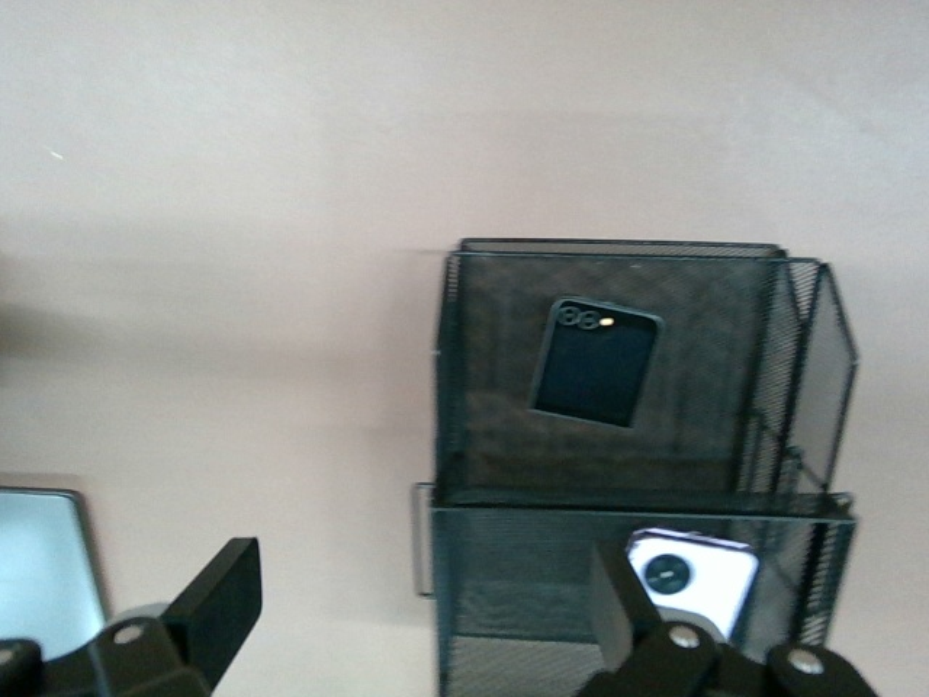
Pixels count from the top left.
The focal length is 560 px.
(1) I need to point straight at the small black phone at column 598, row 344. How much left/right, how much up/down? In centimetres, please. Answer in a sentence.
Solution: The horizontal and vertical correction to target the small black phone at column 598, row 344 is 9.9 cm to the right and 3.9 cm up.
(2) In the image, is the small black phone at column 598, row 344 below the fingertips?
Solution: No.
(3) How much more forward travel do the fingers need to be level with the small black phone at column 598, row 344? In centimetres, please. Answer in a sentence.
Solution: The approach-axis offset between the TCP and the small black phone at column 598, row 344 is 21.0 cm.
